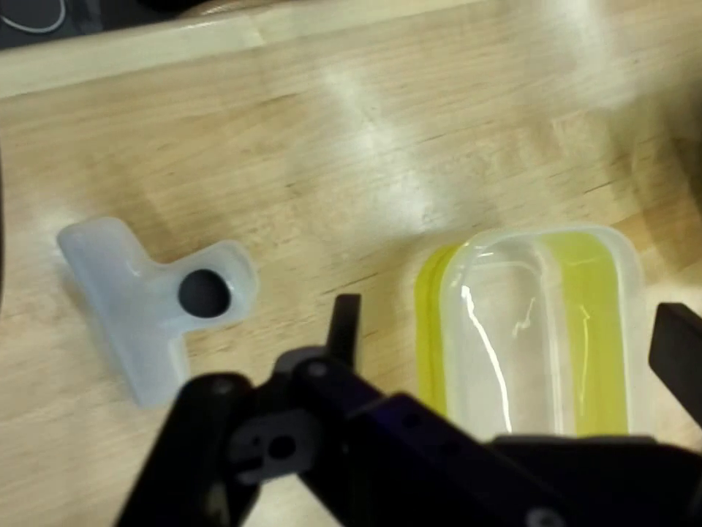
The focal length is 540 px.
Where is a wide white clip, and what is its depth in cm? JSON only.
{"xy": [121, 299], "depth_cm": 23.0}
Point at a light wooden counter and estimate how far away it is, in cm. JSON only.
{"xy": [384, 146], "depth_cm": 29.9}
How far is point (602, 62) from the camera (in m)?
0.354
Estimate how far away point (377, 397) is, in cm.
10.3
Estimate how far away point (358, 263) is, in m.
0.296
